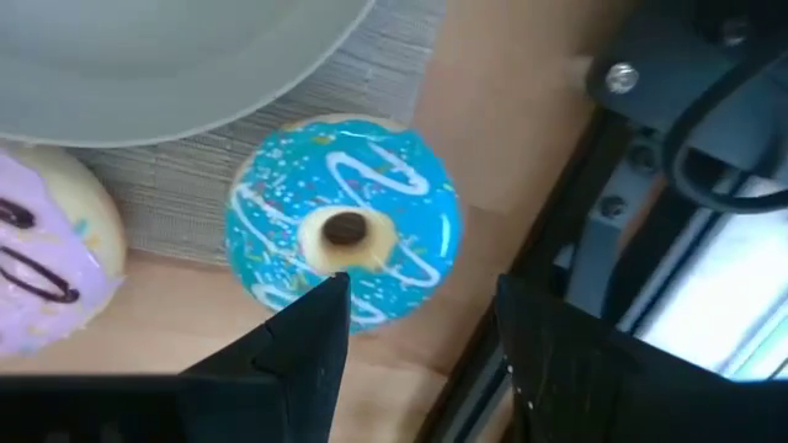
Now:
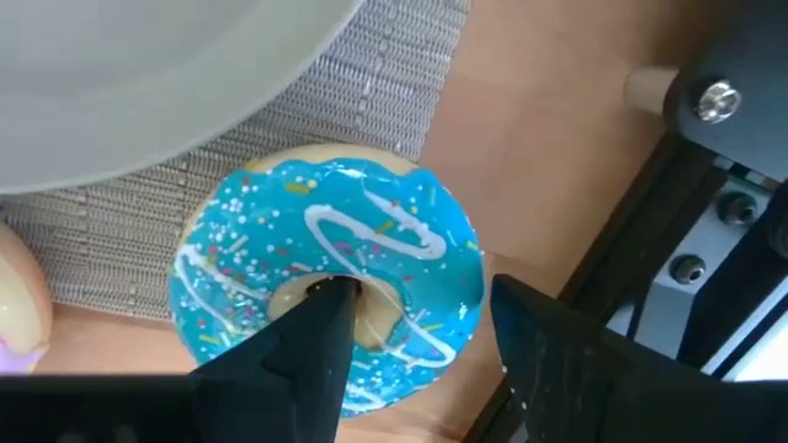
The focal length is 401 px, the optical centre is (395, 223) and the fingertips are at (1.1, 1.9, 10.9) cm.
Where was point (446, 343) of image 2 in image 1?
[431, 265]
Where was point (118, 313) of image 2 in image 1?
[177, 256]
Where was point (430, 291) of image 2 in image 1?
[417, 220]
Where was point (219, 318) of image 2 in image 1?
[263, 240]
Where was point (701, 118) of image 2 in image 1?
[609, 90]
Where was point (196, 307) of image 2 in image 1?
[246, 231]
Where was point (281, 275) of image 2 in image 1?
[309, 205]
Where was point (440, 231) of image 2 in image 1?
[423, 174]
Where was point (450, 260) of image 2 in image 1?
[431, 196]
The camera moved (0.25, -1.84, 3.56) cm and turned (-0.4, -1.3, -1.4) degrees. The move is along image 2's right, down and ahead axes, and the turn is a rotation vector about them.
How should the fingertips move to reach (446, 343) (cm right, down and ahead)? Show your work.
Match in image 1: (431, 265)
Lens distortion: small
Corrected for the turn = (431, 265) rotated by (0.4, 1.3, 1.4) degrees = (439, 263)
Disparity in y = 263 - 343 = -80 px
Pixels from centre = 263 - 223 = 40 px
Depth = (focal length · move down - pixels from centre · move ahead) / disparity = (401 · (-1.84) - 40 · 3.56) / (-80) = (-737.84 - 142.4) / (-80) = -880.24 / (-80) = 11.0 cm
Right of the camera = (x - centre x) · depth / focal length = (446 - 395) · 11.0 / 401 = 1.4 cm
Down from the camera = (y - centre y) · depth / focal length = (343 - 223) · 11.0 / 401 = 3.3 cm
From the fingertips = (right, down, depth) - fingertips = (1.4, 3.3, 11.0) - (1.1, 1.9, 10.9) = (0.3, 1.4, 0.1) cm
Would the fingertips close on that exact spot? maybe
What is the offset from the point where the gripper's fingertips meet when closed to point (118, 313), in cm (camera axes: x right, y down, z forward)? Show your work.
Match in image 1: (177, 256)
Lens distortion: small
Corrected for the turn = (177, 256) rotated by (0.4, 1.3, 1.4) degrees = (188, 248)
Disparity in x = 188 - 118 = 70 px
Pixels from centre = 188 - 395 = -207 px
Depth = (focal length · move right - pixels from centre · move ahead) / disparity = (401 · 0.25 - (-207) · 3.56) / 70 = (100.25 - (-736.92)) / 70 = 837.17 / 70 = 12.0 cm
Right of the camera = (x - centre x) · depth / focal length = (118 - 395) · 12.0 / 401 = -8.3 cm
Down from the camera = (y - centre y) · depth / focal length = (313 - 223) · 12.0 / 401 = 2.7 cm
From the fingertips = (right, down, depth) - fingertips = (-8.3, 2.7, 12.0) - (1.1, 1.9, 10.9) = (-9.4, 0.8, 1.1) cm
Would the fingertips close on that exact spot? no
